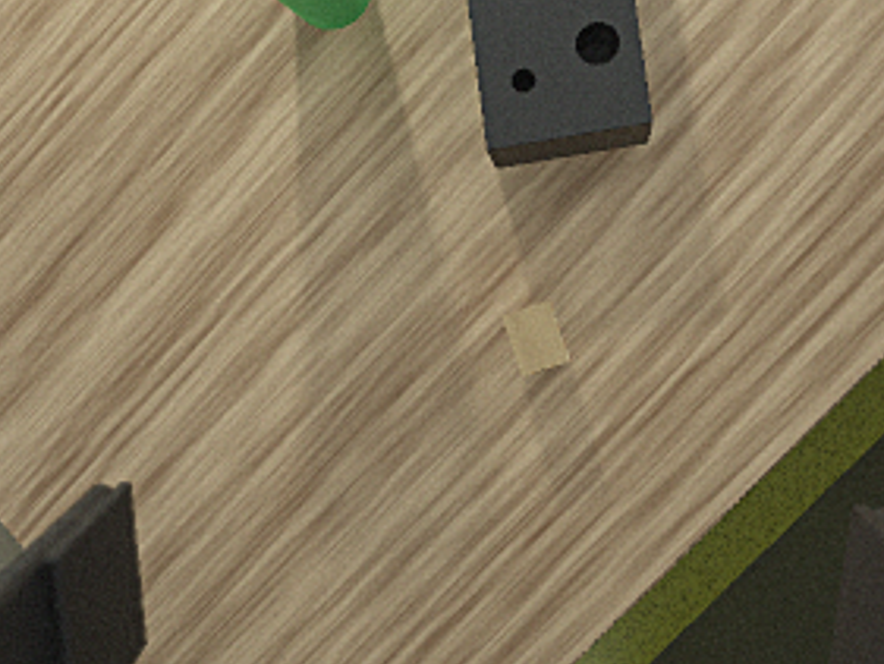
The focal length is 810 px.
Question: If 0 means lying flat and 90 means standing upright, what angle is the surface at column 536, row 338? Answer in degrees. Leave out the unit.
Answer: 0

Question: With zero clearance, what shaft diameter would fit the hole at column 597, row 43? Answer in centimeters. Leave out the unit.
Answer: 2.2

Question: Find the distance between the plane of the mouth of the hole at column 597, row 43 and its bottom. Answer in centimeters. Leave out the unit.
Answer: 2.8

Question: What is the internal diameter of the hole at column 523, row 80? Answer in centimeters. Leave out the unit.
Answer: 1.3

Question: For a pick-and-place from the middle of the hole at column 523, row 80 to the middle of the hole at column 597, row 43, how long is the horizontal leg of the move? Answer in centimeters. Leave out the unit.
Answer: 4.1

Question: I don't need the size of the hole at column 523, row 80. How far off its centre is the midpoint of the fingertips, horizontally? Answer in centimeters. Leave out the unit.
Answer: 17.7

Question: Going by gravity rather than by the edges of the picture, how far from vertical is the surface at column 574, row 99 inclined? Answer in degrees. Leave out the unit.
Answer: 90

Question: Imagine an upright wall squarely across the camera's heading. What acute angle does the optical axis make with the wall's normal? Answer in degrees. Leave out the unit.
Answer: 79

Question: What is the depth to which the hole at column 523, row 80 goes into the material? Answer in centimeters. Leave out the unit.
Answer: 2.0

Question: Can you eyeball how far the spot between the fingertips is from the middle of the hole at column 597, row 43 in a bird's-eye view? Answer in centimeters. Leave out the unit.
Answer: 19.3

